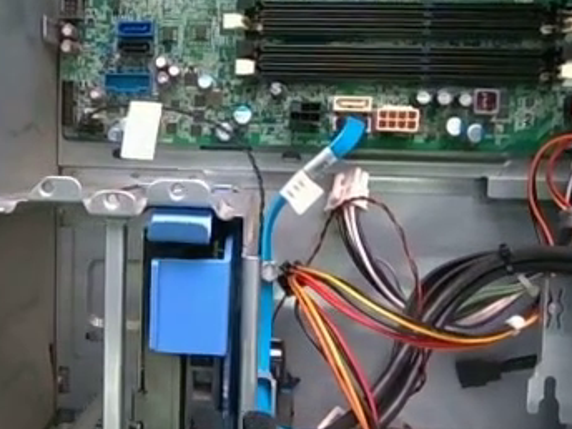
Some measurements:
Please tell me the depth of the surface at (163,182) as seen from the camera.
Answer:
17.6 centimetres
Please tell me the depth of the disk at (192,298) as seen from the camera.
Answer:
18.1 centimetres
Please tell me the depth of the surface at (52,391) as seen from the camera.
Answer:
31.6 centimetres
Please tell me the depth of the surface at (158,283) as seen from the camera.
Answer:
18.0 centimetres
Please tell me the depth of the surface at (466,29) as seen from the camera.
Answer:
31.4 centimetres
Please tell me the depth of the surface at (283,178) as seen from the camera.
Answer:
33.4 centimetres
